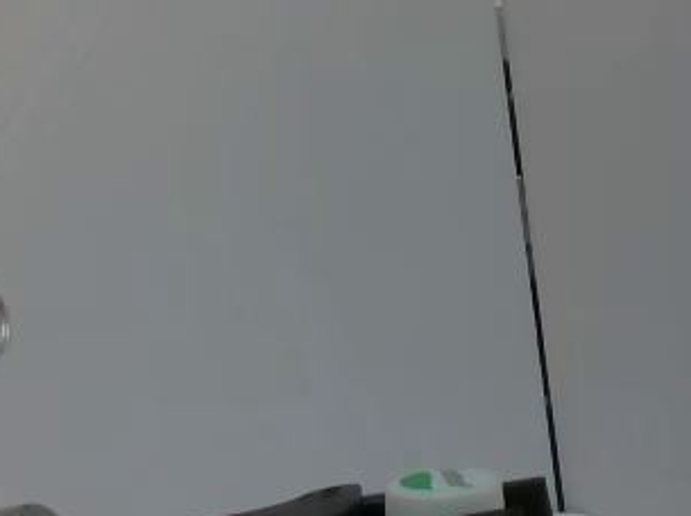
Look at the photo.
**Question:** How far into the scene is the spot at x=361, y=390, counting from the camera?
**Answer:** about 884 mm

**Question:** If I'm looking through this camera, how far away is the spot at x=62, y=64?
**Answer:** about 804 mm

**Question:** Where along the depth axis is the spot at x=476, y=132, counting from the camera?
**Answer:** about 902 mm

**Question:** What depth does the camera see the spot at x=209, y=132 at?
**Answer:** about 838 mm

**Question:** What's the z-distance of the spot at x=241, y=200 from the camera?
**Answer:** about 847 mm

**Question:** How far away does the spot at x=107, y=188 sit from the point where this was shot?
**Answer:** about 818 mm

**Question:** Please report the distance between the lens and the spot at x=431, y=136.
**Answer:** about 890 mm

